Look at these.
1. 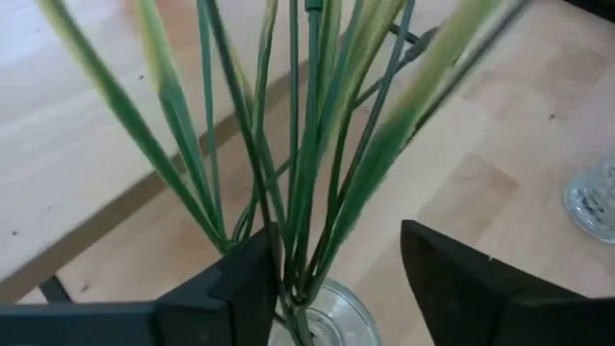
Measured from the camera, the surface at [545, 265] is twenty-three centimetres away.
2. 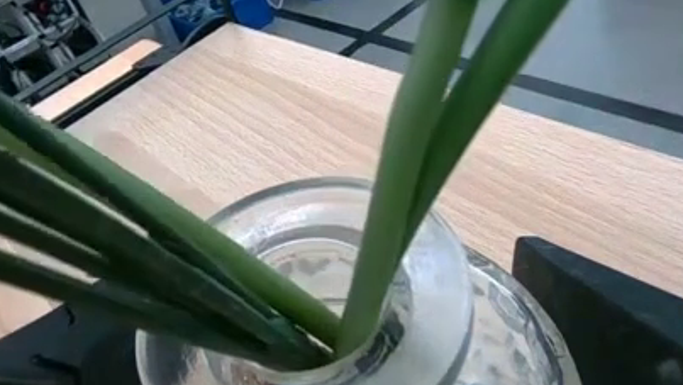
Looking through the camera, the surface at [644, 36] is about one hundred seventy-four centimetres away.
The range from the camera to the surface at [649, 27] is one hundred seventy-seven centimetres.
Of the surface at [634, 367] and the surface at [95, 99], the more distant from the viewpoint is the surface at [95, 99].
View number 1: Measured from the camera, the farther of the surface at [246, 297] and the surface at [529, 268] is the surface at [529, 268].
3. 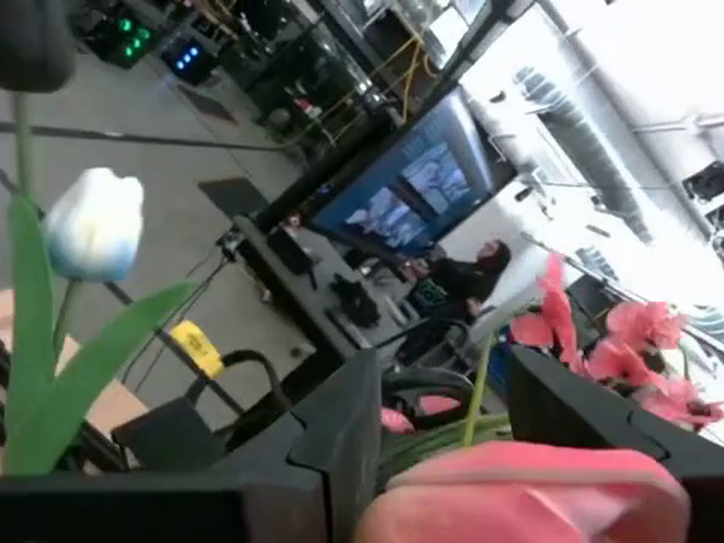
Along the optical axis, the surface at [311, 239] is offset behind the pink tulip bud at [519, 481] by one hundred twenty centimetres.
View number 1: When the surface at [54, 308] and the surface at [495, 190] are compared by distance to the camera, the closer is the surface at [54, 308].
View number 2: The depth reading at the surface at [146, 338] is eight centimetres.
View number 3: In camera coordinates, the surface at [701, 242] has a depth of three hundred seventy-seven centimetres.
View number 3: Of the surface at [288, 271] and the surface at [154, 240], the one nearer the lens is the surface at [288, 271].
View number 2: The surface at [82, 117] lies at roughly fifty-four centimetres from the camera.
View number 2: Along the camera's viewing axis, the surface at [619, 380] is eight centimetres out.
